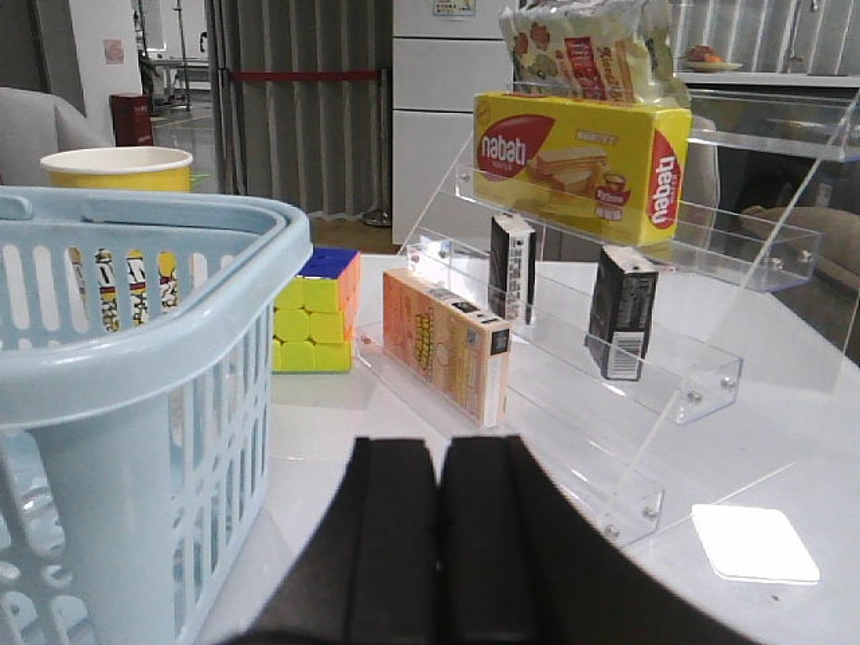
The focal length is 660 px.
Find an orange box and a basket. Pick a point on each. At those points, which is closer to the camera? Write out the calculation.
Orange box: at (589, 167), depth ≈ 47.4 cm
Basket: at (136, 422), depth ≈ 21.9 cm
Comparison: 21.9 < 47.4
Answer: basket
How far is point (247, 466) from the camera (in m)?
0.356
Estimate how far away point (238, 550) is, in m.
0.361
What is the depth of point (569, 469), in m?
0.459
